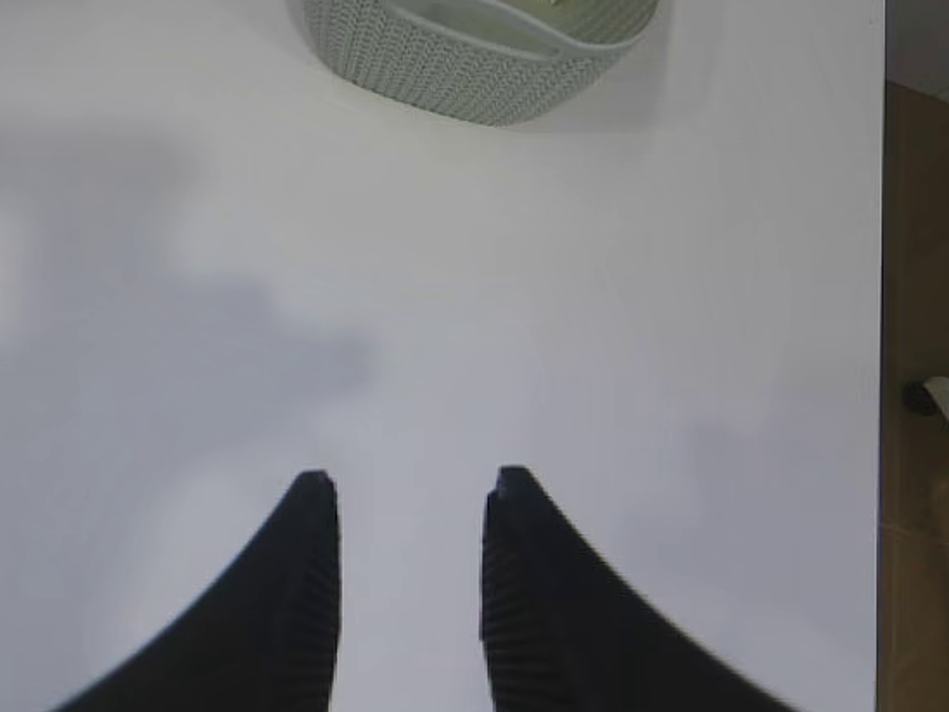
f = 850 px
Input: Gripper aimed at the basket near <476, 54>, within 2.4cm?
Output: No.
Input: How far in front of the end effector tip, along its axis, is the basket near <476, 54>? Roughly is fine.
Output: About 25cm.
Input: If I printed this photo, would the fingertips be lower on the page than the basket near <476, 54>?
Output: Yes.
